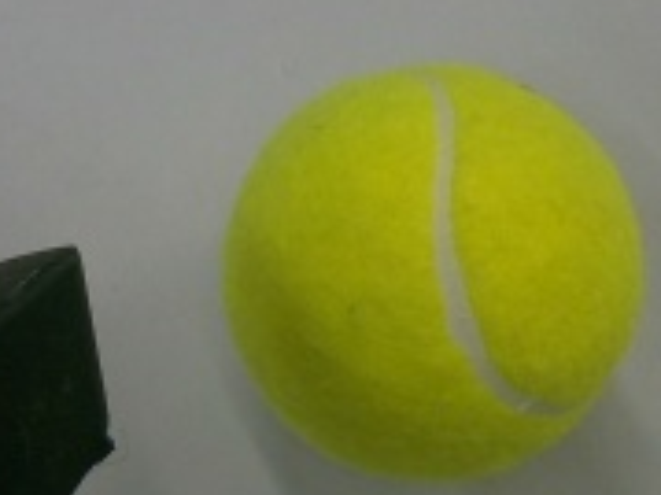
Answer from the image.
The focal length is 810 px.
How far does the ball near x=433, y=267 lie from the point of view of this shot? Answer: 4.0 in
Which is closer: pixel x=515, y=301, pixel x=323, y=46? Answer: Pixel x=515, y=301
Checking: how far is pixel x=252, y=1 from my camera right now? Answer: 7.9 in
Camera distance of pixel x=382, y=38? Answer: 7.6 in
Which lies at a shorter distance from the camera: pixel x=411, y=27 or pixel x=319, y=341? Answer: Pixel x=319, y=341
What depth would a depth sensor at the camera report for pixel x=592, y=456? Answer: 5.9 in
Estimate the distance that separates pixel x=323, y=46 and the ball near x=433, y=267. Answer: 4.2 in
